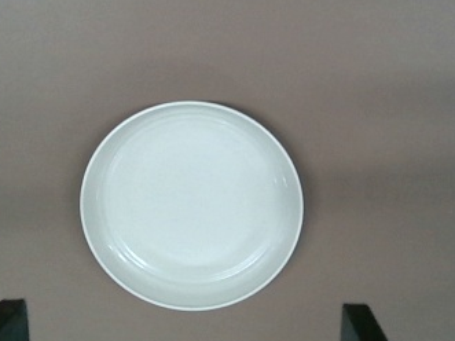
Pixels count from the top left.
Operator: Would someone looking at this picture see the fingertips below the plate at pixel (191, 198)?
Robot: Yes.
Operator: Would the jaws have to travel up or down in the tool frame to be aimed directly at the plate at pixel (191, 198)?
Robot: Move the gripper down.
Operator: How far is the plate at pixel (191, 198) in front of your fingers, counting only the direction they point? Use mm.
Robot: About 326 mm, forward only.
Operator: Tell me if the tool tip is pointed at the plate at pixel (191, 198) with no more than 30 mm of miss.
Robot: no
